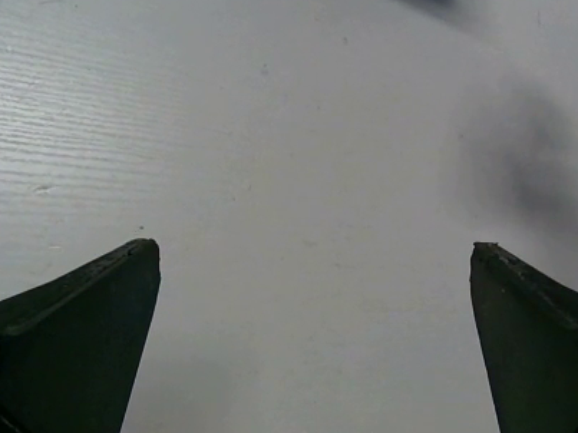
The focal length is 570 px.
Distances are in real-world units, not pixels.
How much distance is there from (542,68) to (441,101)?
0.167 meters

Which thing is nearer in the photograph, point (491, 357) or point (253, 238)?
point (491, 357)

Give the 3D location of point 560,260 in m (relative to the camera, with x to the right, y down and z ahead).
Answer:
(0.251, 0.041, 0.504)

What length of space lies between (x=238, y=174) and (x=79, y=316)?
0.202 m

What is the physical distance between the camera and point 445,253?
1.327ft

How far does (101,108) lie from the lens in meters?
0.264

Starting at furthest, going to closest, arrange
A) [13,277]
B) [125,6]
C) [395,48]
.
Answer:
1. [395,48]
2. [125,6]
3. [13,277]

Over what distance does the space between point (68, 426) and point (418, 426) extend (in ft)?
1.038

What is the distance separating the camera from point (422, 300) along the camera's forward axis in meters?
0.387

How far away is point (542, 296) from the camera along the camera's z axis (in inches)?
3.90

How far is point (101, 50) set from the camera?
26.6 centimetres

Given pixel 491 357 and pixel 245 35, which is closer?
pixel 491 357

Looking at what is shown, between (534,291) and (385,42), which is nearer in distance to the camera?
(534,291)

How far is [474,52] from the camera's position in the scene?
44.4 centimetres

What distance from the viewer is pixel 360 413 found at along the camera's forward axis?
34.7 cm

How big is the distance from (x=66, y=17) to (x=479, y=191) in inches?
12.45

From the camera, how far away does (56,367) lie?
10.1 centimetres

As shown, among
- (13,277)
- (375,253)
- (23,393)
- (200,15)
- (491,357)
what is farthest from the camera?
(375,253)

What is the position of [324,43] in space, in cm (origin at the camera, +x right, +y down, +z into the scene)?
(2.3, -10.8, 34.8)

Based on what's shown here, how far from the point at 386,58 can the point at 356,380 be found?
0.214 meters

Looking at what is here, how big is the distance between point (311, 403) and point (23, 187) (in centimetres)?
19.1

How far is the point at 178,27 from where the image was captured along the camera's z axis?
29.0 cm

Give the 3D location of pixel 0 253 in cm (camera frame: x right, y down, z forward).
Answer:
(-11.6, 1.5, 23.7)
